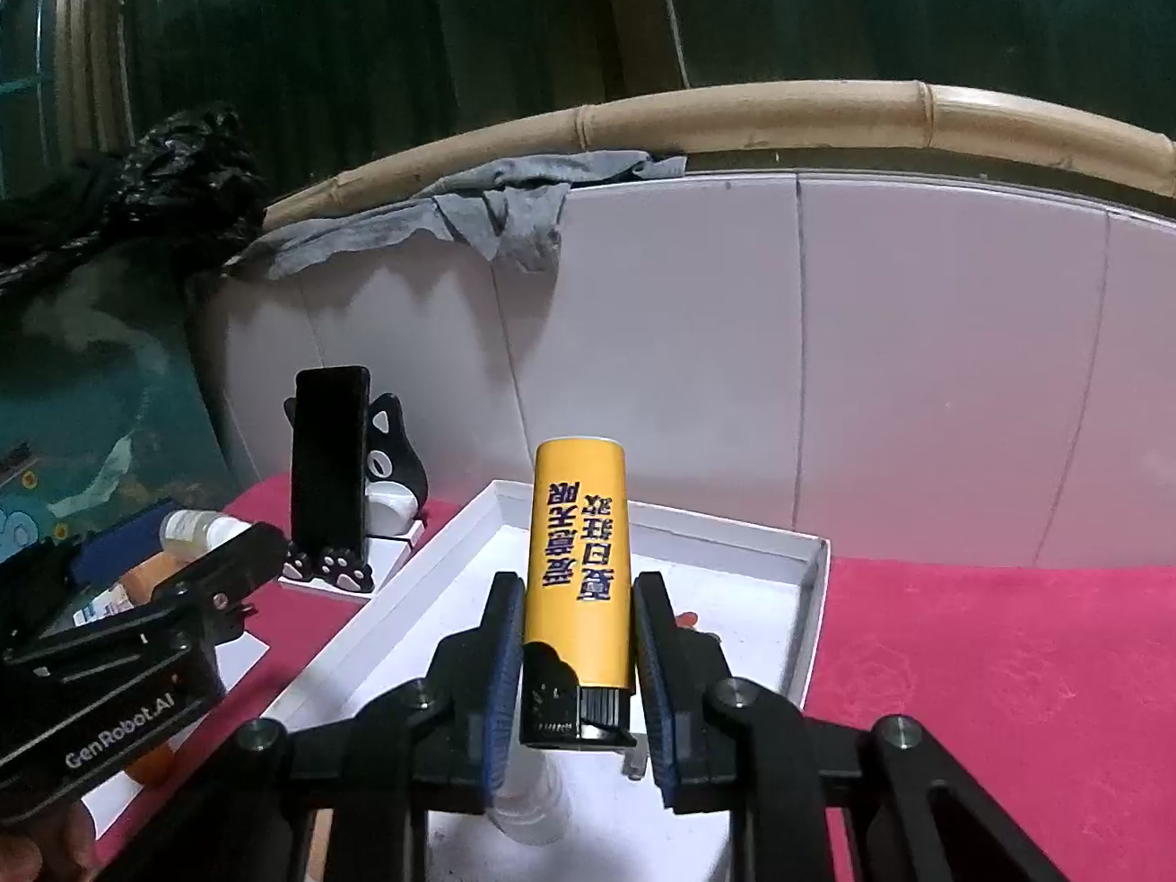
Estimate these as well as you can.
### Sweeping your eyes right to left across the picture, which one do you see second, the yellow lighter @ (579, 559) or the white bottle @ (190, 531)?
the white bottle

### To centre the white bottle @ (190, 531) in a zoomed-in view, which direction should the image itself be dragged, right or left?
right

